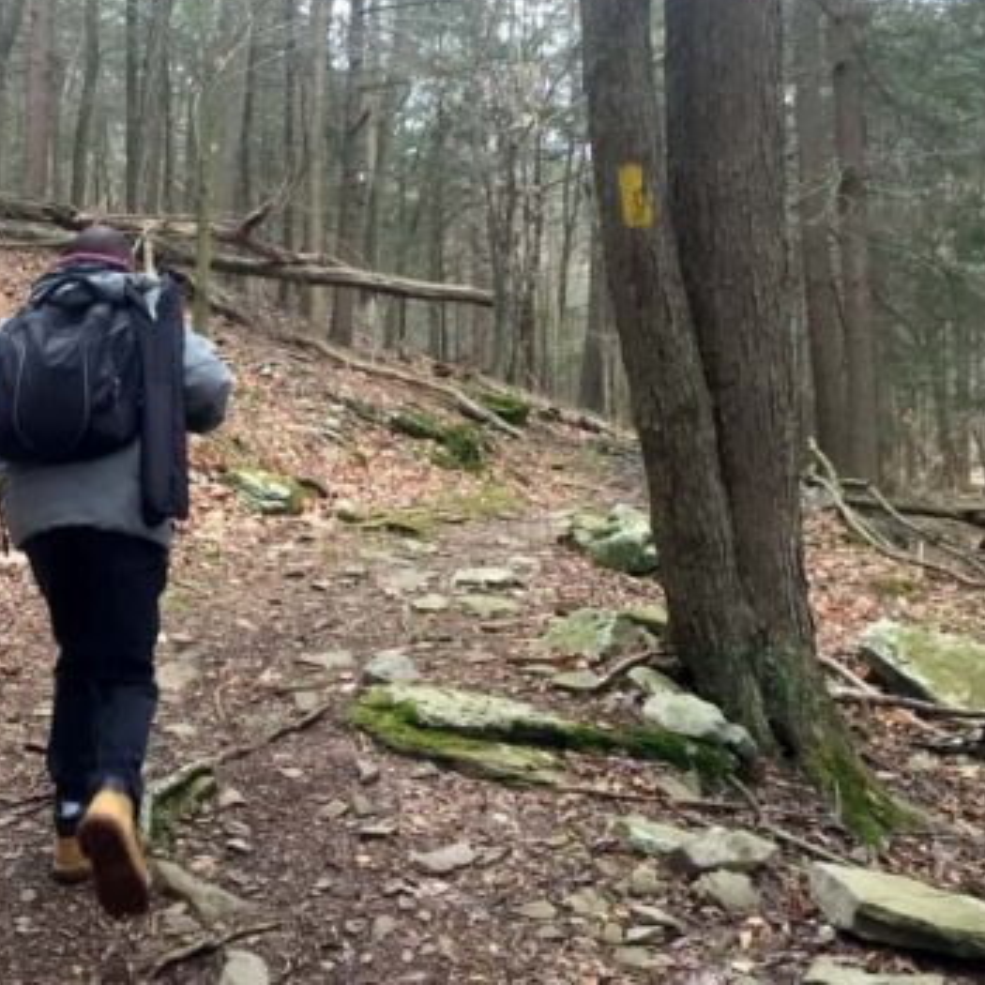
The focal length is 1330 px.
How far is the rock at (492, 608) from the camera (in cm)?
698.4
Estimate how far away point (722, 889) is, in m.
4.043
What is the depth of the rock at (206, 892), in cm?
390.5
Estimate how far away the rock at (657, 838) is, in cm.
430.5
